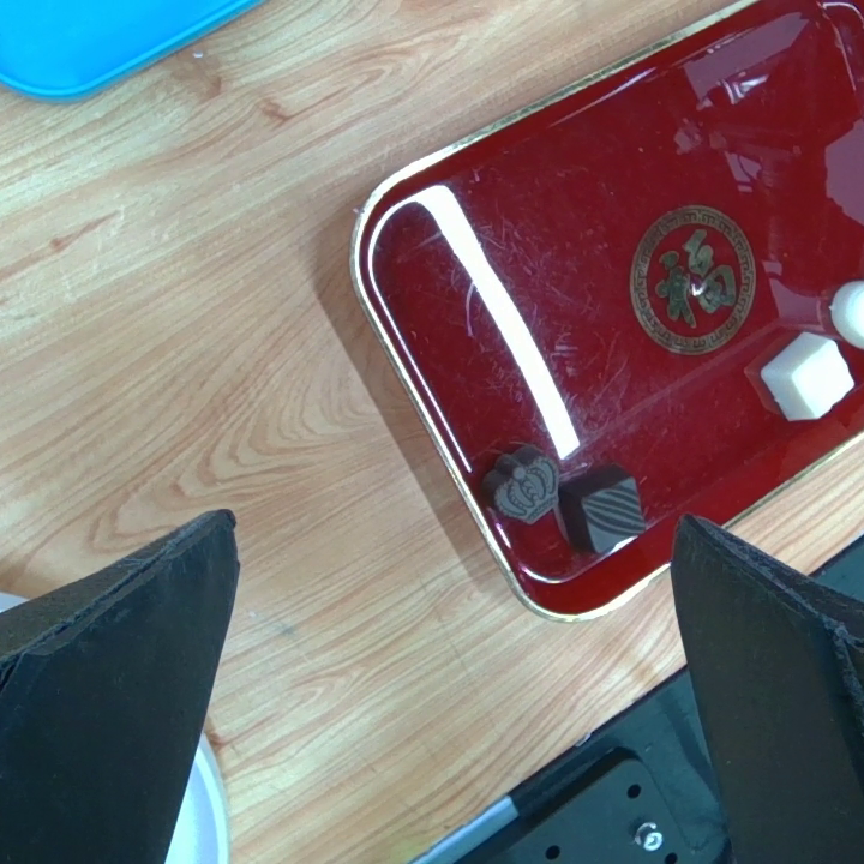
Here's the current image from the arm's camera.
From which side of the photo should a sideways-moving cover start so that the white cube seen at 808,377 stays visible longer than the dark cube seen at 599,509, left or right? left
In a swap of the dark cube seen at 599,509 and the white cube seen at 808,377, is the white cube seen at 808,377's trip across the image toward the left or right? left
